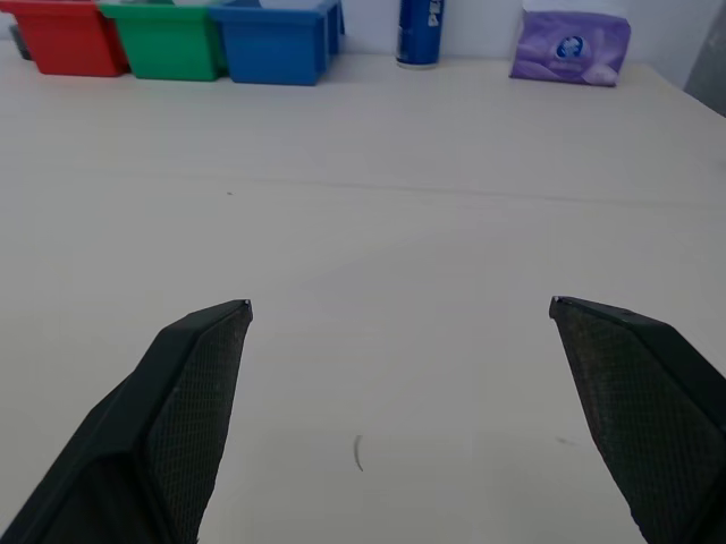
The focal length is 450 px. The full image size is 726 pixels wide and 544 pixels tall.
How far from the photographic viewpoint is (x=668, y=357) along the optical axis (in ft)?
0.226

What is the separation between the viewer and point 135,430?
58 millimetres

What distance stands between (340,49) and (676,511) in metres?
0.743

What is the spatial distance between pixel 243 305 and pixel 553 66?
0.647m

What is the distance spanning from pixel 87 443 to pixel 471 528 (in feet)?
0.385

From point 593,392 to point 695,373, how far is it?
23mm

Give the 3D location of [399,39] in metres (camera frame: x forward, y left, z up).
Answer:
(0.643, -0.069, 0.323)

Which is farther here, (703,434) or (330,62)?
(330,62)

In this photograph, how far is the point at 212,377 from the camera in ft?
0.261

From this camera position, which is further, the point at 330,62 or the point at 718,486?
the point at 330,62

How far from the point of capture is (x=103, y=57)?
576 mm

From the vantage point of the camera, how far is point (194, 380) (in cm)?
7.1

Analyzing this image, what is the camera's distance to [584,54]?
59.2 centimetres

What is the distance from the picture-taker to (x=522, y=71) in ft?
2.025

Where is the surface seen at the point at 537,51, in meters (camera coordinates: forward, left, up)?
(0.600, -0.247, 0.286)

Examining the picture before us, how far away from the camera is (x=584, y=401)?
3.55 inches

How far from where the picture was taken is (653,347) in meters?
0.071

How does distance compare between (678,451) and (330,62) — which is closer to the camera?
(678,451)

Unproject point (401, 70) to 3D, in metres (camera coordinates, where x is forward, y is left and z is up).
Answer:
(0.633, -0.069, 0.274)

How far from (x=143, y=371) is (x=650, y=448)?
78 millimetres
